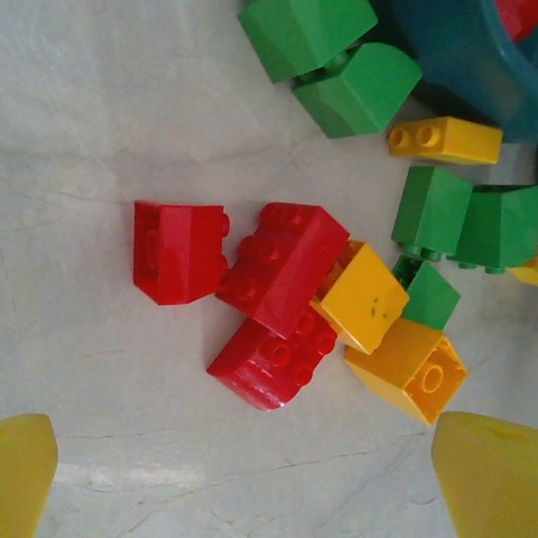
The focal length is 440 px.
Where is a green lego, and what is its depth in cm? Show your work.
Position in the image: (360, 90)
Edges: (340, 54), (385, 128)
Size in pixels = √((385 − 340)² + (128 − 54)²) = 87 px
Actual size ≈ 3.2 cm
Depth = focal length × actual size ÷ size in pixels = 440 × 3.2 ÷ 87 = 16.2 cm
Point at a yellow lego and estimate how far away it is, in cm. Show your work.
Position in the image: (446, 139)
Edges: (390, 132), (499, 146)
Size in pixels = √((499 − 390)² + (146 − 132)²) = 110 px
Actual size ≈ 4.9 cm
Depth = focal length × actual size ÷ size in pixels = 440 × 4.9 ÷ 110 = 19.6 cm
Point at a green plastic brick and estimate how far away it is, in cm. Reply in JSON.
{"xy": [295, 36], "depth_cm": 14.9}
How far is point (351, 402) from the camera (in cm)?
23.0
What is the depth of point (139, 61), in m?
0.152
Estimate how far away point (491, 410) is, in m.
0.295
